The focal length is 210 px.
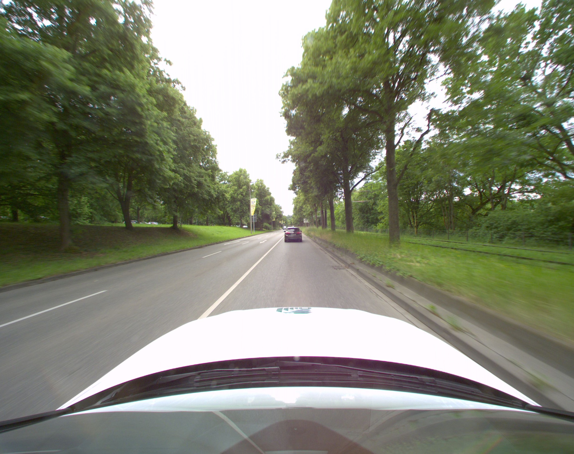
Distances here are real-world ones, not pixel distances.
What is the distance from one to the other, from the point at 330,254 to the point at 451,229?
2191 centimetres

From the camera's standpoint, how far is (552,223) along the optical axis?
14897mm

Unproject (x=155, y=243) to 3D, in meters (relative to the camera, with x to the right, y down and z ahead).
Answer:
(-11.52, 1.46, 18.25)

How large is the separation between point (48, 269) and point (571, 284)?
1328 cm

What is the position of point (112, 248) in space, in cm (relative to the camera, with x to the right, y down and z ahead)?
(-1135, 145, 1366)

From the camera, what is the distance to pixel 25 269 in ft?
26.2

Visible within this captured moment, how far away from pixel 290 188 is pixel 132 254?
1661 cm

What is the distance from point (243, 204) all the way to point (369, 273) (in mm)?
54444

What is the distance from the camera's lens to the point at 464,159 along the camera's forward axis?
18.3 ft

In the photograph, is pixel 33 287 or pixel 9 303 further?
pixel 33 287

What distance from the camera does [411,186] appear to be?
99.4 feet

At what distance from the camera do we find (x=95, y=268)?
8728 millimetres

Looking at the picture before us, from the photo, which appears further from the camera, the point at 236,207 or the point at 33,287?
the point at 236,207

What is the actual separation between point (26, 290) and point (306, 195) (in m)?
25.4

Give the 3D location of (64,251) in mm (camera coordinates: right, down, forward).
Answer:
(-11229, 1277, 10659)

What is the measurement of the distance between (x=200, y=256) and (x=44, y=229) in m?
10.1

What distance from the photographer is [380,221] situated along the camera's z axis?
53.1m

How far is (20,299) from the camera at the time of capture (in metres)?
5.13

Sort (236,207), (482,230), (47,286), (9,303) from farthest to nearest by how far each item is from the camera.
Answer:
(236,207) → (482,230) → (47,286) → (9,303)

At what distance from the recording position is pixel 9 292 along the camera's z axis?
235 inches

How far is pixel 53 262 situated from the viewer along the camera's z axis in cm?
914

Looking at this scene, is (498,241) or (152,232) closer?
(498,241)

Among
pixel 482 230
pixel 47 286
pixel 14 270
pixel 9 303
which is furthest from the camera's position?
pixel 482 230
